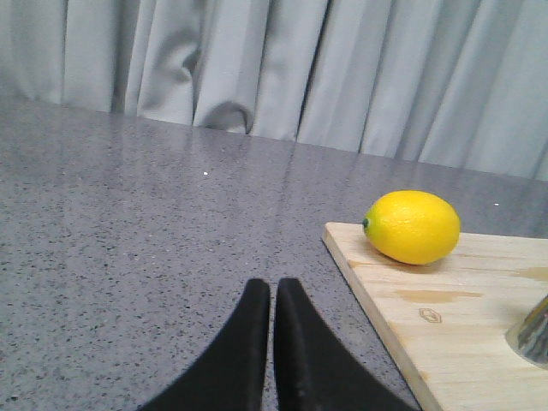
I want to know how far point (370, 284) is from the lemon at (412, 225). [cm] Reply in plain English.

Measured in 3D, the distance from point (370, 284) to the lemon at (412, 225) is 6.1 centimetres.

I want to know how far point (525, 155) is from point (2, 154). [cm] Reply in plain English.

Measured in 3D, the distance from point (525, 155) to point (2, 154) is 85.3 centimetres.

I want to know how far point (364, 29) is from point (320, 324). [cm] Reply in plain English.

Measured in 3D, the distance from point (364, 29) to point (320, 324) is 66.4 centimetres.

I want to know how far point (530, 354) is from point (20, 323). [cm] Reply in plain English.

Measured in 3D, the distance from point (530, 354) to point (20, 323) is 33.4 centimetres.

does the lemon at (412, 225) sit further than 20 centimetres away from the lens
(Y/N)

Y

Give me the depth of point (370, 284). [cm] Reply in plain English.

Looking through the camera, point (370, 284) is about 34.2 centimetres away.

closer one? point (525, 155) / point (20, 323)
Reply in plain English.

Weighing point (525, 155) against point (20, 323) for camera distance, the nearer is point (20, 323).

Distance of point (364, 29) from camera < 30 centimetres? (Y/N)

N

